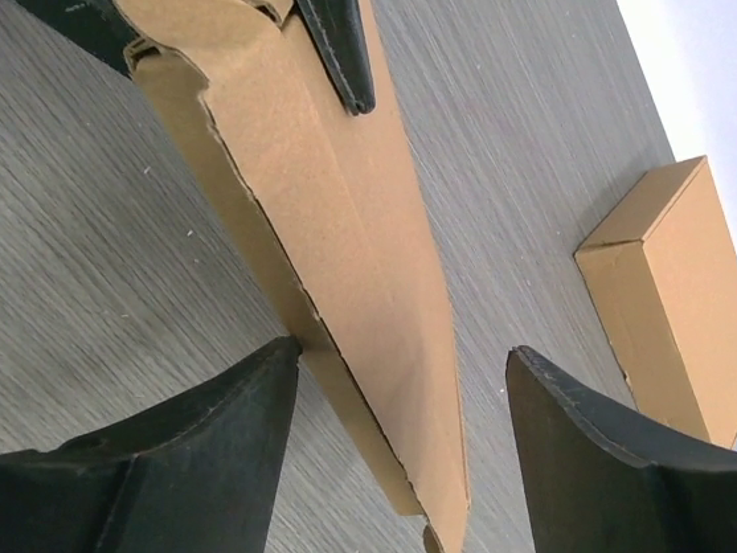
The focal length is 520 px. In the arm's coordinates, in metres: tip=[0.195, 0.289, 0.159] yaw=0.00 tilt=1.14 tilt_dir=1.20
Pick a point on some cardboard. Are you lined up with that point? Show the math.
Cardboard: at (659, 265)
Spot straight below the gripper: (227, 356)
Gap right in the image ~ 0.343 m
Gap up in the image ~ 0.081 m
Image right, in the arm's axes = (cos(yaw), sin(yaw)) = (cos(0.00), sin(0.00)) = (1.000, 0.000)
Image up, in the arm's axes = (-sin(yaw), cos(yaw)) = (0.000, 1.000)
Move = gap right * image right + gap up * image up = 0.343 * (1.000, 0.000) + 0.081 * (0.000, 1.000) = (0.343, 0.081) m
New position = tip + move = (0.195, 0.289) + (0.343, 0.081) = (0.538, 0.370) m
Distance to move = sqrt(0.343**2 + 0.081**2) = 0.352 m
Lined up (within 0.02 m)? 0.352 >= 0.02, so no
